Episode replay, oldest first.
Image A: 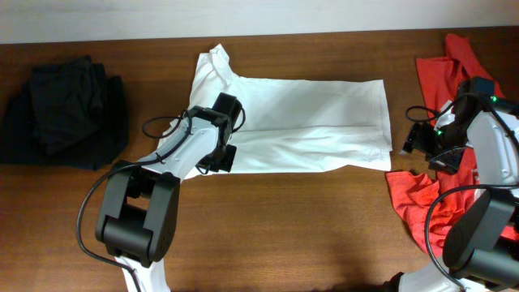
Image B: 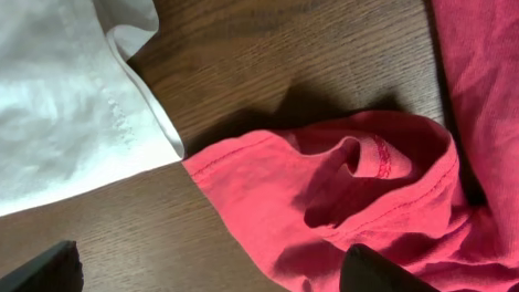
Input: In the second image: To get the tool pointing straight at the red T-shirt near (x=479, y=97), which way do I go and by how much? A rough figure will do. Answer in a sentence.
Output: Shift 111 mm right and 22 mm up.
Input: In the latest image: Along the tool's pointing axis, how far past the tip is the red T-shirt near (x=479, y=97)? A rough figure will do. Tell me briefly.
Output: 68 mm ahead.
